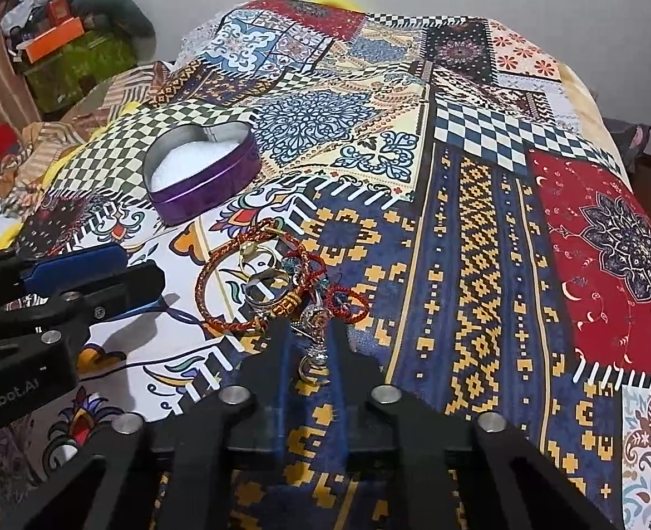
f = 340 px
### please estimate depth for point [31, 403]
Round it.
The range from the camera to point [31, 403] is 6 centimeters.

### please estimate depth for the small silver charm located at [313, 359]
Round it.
The range from the camera to the small silver charm located at [313, 359] is 13 centimeters.

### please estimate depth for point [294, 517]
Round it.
The range from the camera to point [294, 517] is 8 centimeters.

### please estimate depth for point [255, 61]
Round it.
The range from the camera to point [255, 61] is 49 centimeters.

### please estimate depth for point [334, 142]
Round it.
The range from the camera to point [334, 142] is 26 centimeters.

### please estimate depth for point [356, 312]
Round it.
The range from the camera to point [356, 312] is 15 centimeters.

